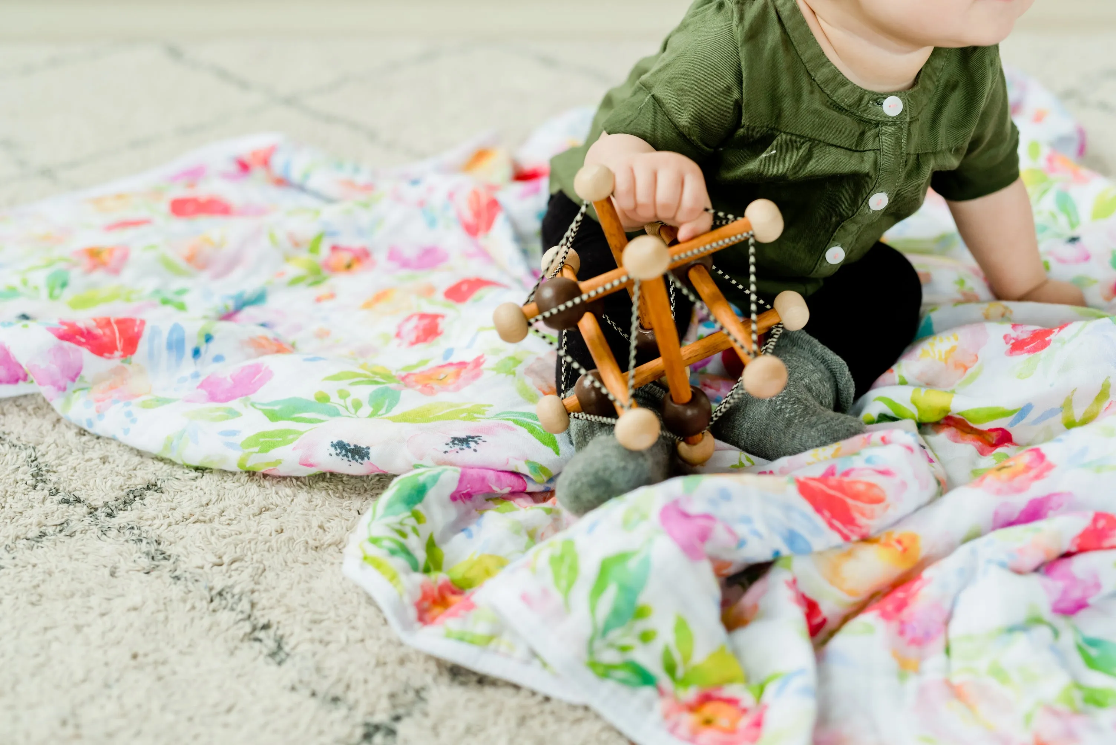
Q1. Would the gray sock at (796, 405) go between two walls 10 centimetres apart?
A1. yes

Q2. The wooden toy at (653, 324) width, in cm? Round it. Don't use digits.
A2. thirteen centimetres

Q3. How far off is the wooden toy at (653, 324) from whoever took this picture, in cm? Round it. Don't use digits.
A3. fifty-five centimetres

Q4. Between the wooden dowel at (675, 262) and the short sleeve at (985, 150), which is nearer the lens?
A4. the wooden dowel

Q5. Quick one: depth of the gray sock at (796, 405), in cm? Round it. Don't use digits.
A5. sixty-one centimetres

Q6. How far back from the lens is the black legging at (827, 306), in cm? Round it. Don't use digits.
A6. sixty-eight centimetres

